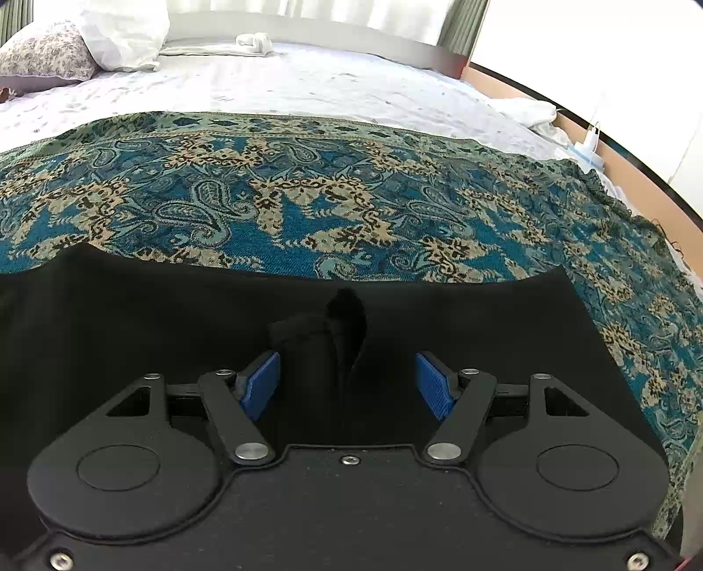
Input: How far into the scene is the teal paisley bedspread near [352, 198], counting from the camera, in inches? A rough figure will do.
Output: 12 in.
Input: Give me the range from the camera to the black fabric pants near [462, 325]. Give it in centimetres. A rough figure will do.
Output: 19 cm.
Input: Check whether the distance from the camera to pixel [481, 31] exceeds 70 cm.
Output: Yes.
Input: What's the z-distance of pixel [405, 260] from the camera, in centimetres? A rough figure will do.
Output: 26 cm.
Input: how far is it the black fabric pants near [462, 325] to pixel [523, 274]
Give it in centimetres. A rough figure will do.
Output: 15 cm.
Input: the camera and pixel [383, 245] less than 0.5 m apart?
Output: Yes.
